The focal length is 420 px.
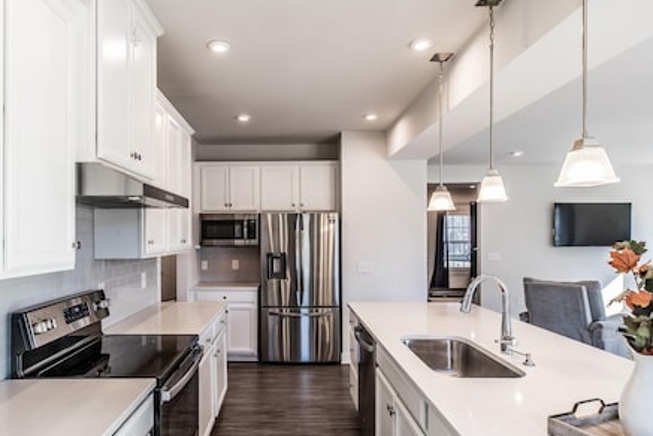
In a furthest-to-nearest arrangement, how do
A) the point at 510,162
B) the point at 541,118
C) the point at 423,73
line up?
the point at 510,162 > the point at 541,118 > the point at 423,73

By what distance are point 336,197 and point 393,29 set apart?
2.70m

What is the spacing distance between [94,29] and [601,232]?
7602 millimetres

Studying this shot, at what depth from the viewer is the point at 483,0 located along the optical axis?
2228mm

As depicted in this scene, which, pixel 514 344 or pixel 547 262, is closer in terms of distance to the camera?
pixel 514 344

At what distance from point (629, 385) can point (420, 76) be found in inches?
105

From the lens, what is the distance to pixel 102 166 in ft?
5.43

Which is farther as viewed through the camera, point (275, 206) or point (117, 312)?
point (275, 206)

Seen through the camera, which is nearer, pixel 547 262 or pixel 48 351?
pixel 48 351

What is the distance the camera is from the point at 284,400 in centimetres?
356

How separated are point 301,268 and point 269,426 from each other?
1.95 metres

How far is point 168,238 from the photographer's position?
112 inches

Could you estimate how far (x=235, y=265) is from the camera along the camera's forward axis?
529 centimetres

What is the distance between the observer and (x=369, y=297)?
4.88 m

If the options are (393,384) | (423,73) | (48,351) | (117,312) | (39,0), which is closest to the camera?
(39,0)

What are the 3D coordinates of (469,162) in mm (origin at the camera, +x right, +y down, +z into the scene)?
(2226, -868, 6885)

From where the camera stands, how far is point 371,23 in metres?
2.45

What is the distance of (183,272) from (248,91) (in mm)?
2252

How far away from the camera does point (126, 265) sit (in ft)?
8.84

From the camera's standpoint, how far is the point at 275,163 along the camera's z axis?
501cm

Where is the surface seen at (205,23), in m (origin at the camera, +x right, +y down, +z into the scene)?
(-0.70, -1.10, 2.37)

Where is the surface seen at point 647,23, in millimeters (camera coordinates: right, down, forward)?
(1266, -770, 1827)

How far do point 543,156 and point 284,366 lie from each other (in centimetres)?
475
